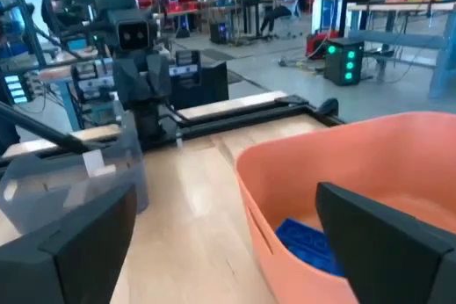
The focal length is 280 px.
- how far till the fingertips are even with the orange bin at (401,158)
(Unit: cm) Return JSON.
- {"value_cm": 23.2}
